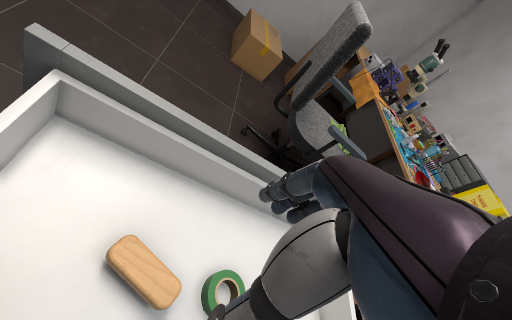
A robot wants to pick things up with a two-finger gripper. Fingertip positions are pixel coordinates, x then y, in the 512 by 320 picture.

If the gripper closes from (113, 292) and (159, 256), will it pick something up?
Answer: Yes

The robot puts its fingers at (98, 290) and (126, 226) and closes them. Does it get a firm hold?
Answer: Yes

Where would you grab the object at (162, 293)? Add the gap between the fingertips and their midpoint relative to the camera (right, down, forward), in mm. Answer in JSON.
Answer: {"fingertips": [[118, 296], [158, 255]], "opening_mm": 58, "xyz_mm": [-139, 138, 288]}

